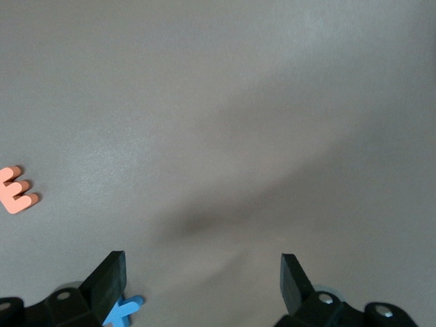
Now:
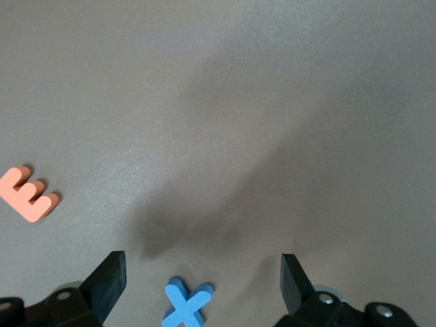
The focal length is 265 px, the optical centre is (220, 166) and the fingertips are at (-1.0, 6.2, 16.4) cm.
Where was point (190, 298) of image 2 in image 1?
[122, 305]
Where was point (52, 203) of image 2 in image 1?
[32, 201]
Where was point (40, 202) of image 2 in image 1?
[22, 199]
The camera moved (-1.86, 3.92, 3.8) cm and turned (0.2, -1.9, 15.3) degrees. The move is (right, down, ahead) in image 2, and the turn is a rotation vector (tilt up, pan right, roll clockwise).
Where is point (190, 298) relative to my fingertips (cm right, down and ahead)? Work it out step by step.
Same point in image 1: (122, 305)
Lens distortion: small
Corrected for the turn = (122, 305) rotated by (-0.2, 1.9, -15.3) degrees = (171, 325)
Disparity in y = 325 − 298 = 27 px
Pixels from centre = 325 − 166 = 159 px
Depth = (focal length × move down − pixels from centre × move ahead) / disparity = (265 × 3.92 − 159 × 3.8) / 27 = (1038.8 − 604.2) / 27 = 434.6 / 27 = 16.1 cm
Right of the camera = (x − centre x) × depth / focal length = (190 − 220) × 16.1 / 265 = -1.8 cm
Down from the camera = (y − centre y) × depth / focal length = (298 − 166) × 16.1 / 265 = 8.0 cm
From the fingertips = (right, down, depth) − fingertips = (-1.8, 8.0, 16.1) − (-1.0, 6.2, 16.4) = (-0.8, 1.8, -0.3) cm
Between the fingers? no
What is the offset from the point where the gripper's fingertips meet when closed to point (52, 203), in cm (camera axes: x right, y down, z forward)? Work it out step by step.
Same point in image 1: (32, 201)
Lens distortion: small
Corrected for the turn = (32, 201) rotated by (-0.2, 1.9, -15.3) degrees = (60, 247)
Disparity in y = 247 − 203 = 44 px
Pixels from centre = 247 − 166 = 81 px
Depth = (focal length × move down − pixels from centre × move ahead) / disparity = (265 × 3.92 − 81 × 3.8) / 44 = (1038.8 − 307.8) / 44 = 731 / 44 = 16.6 cm
Right of the camera ≈ -10.7 cm
Down from the camera ≈ 2.3 cm
From the fingertips = (right, down, depth) − fingertips = (-10.7, 2.3, 16.6) − (-1.0, 6.2, 16.4) = (-9.7, -3.9, 0.2) cm
Between the fingers? no
